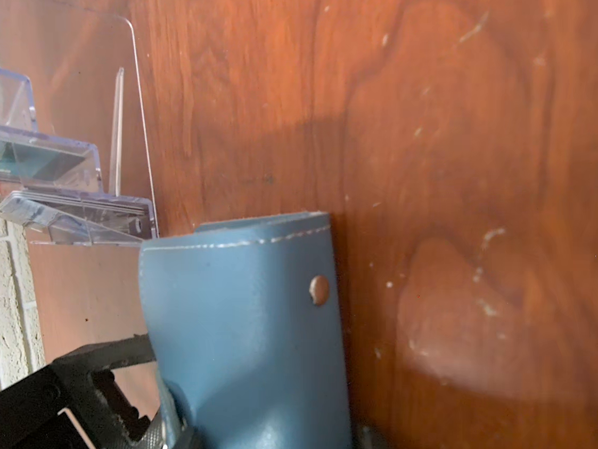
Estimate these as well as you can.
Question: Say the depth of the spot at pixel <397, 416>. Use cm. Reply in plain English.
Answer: The picture puts the spot at pixel <397, 416> at a depth of 8.7 cm.

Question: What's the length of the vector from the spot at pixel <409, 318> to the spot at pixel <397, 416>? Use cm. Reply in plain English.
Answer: The distance separating the spot at pixel <409, 318> and the spot at pixel <397, 416> is roughly 2.4 cm.

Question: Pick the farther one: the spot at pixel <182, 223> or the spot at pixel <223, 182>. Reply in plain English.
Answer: Measured from the camera, the farther of the spot at pixel <182, 223> and the spot at pixel <223, 182> is the spot at pixel <182, 223>.

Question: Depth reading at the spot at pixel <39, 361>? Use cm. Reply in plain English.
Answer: Seen from the camera, the spot at pixel <39, 361> lies at a depth of 61.6 cm.

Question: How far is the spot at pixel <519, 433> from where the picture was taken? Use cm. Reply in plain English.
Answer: The z-distance from the camera to the spot at pixel <519, 433> is 6.8 cm.

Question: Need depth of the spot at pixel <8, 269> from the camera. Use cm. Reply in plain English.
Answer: By my estimate, the spot at pixel <8, 269> is 58.4 cm from the camera.

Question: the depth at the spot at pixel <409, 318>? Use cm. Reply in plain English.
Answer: Relative to the camera, the spot at pixel <409, 318> sits at a depth of 8.3 cm.

